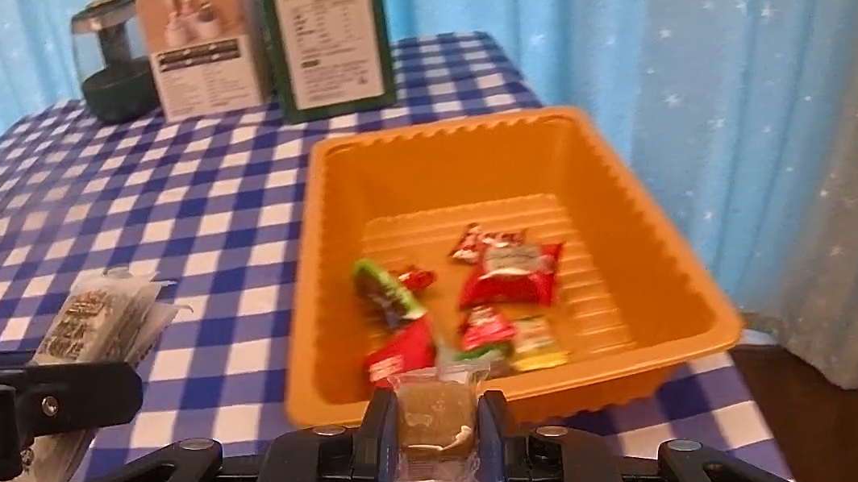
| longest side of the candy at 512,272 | 0.056 m. |
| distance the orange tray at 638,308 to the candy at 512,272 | 0.080 m. |
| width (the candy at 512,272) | 0.035 m. |
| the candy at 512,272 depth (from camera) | 0.366 m. |
